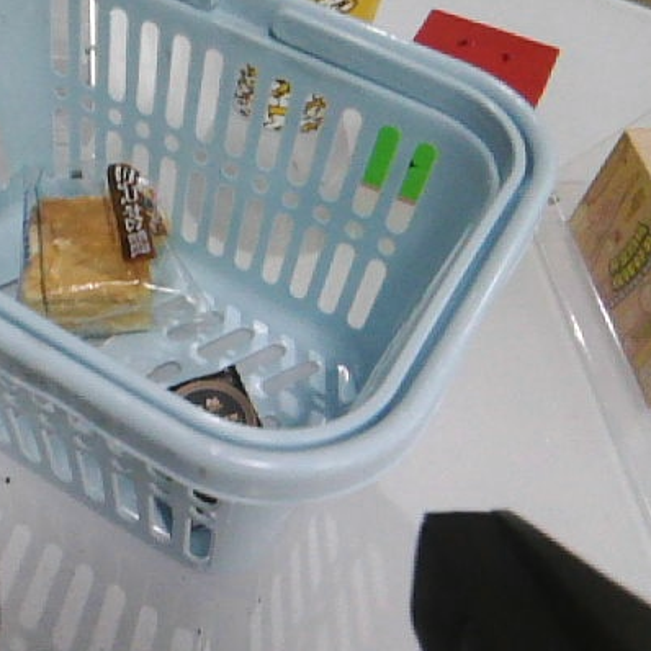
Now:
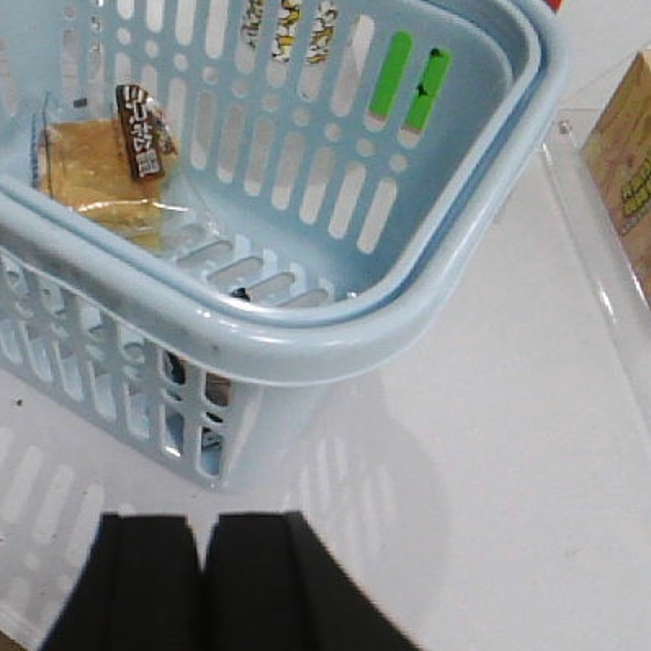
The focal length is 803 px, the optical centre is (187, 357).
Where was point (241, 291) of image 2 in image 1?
[231, 368]
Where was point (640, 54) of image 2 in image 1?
[626, 133]
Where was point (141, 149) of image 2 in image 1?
[132, 230]
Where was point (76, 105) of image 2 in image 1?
[67, 176]
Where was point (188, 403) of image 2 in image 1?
[177, 497]
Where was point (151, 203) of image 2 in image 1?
[141, 284]
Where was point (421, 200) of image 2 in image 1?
[409, 283]
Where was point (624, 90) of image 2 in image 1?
[610, 167]
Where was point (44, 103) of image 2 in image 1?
[37, 179]
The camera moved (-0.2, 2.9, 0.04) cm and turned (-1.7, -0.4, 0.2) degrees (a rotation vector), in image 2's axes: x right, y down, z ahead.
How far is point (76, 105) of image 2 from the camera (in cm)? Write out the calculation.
In image 1: (67, 176)
Lens distortion: small
With the camera's turn undone = (67, 176) rotated by (1.7, 0.4, -0.2) degrees = (71, 151)
Disparity in y = 151 - 105 = 46 px
Pixels from centre = 151 - 357 = -206 px
Depth = (focal length · move down - pixels from centre · move ahead) / disparity = (803 · 2.9 - (-206) · 0.04) / 46 = (2328.7 - (-8.24)) / 46 = 2336.94 / 46 = 50.8 cm
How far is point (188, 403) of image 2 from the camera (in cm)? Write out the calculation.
In image 1: (177, 497)
Lens distortion: small
With the camera's turn undone = (177, 497) rotated by (1.7, 0.4, -0.2) degrees = (183, 473)
Disparity in y = 473 - 403 = 70 px
Pixels from centre = 473 - 357 = 116 px
Depth = (focal length · move down - pixels from centre · move ahead) / disparity = (803 · 2.9 - 116 · 0.04) / 70 = (2328.7 - 4.64) / 70 = 2324.06 / 70 = 33.2 cm
